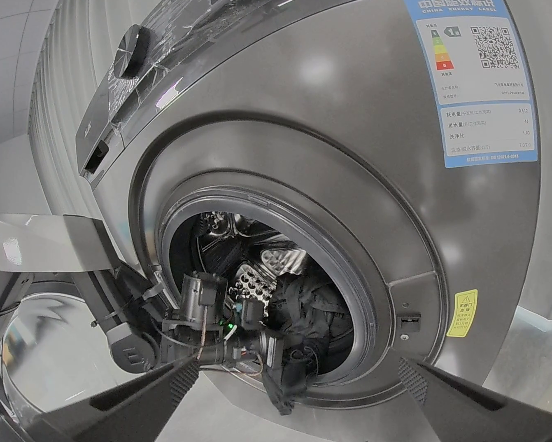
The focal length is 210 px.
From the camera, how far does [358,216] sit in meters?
0.15

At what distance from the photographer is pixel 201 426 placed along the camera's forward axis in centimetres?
48.0

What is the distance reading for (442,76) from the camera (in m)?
0.09

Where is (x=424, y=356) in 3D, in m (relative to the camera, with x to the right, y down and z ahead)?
(0.153, 0.136, 0.163)

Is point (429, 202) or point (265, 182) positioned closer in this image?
point (429, 202)

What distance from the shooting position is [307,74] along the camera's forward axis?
12.6 cm

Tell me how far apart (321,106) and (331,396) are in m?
0.38

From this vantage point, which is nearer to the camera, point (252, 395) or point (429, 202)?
point (429, 202)

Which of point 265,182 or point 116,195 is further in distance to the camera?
point 116,195

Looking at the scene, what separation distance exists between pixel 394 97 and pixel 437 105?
0.086ft

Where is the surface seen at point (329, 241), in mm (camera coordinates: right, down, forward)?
(44, 16, 172)

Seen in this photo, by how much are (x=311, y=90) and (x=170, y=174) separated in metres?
0.17

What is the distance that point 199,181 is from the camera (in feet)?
0.70

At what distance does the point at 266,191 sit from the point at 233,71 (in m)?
0.10

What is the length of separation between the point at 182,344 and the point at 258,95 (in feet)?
0.91

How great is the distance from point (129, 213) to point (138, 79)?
0.20 meters

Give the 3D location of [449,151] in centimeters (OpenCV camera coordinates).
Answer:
(10.2, -4.5, 10.4)

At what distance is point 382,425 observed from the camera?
0.765 feet

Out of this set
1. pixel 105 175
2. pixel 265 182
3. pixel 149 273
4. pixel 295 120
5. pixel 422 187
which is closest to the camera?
pixel 422 187

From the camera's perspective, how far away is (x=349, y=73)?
11.5cm

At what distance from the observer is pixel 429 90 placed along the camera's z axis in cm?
9.7

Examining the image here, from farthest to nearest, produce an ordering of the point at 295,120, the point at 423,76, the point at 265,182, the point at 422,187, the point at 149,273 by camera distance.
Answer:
1. the point at 149,273
2. the point at 265,182
3. the point at 295,120
4. the point at 422,187
5. the point at 423,76

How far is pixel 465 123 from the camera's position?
9.3cm
